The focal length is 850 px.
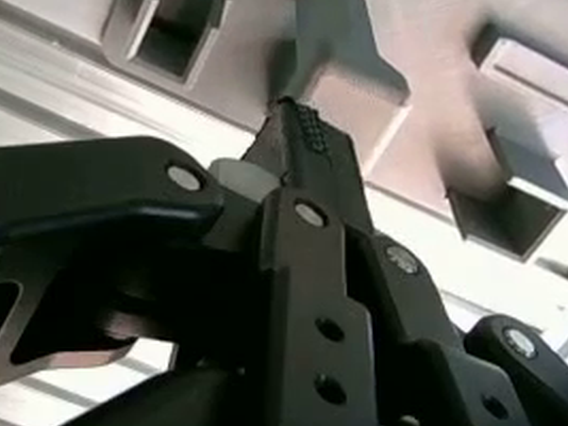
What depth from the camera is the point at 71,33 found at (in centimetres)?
35.9

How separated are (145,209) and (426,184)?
301 mm

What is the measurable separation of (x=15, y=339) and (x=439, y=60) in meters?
0.29

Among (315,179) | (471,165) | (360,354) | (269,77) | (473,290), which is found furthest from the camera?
(473,290)

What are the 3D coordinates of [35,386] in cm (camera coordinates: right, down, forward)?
(-14.0, 9.8, 46.8)

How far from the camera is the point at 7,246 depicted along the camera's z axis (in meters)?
0.09

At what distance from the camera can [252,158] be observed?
163 millimetres

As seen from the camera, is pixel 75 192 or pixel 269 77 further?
pixel 269 77

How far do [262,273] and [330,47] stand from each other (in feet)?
0.40

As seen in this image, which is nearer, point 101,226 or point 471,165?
point 101,226

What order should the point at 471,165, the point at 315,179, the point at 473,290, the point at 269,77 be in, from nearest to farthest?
the point at 315,179, the point at 269,77, the point at 471,165, the point at 473,290

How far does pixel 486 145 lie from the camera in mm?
383

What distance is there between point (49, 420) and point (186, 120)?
0.684 feet

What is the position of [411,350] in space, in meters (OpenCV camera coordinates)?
(0.016, 0.017, 0.108)

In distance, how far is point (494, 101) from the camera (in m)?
0.37

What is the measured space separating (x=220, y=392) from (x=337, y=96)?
0.14 meters

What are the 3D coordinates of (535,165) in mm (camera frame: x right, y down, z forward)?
(108, -21, 368)

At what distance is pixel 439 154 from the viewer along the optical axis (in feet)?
1.27

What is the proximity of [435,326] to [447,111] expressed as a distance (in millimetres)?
268

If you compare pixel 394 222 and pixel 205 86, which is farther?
pixel 394 222

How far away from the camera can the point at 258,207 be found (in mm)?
129

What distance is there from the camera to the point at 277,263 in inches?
4.19

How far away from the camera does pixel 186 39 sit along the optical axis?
342mm
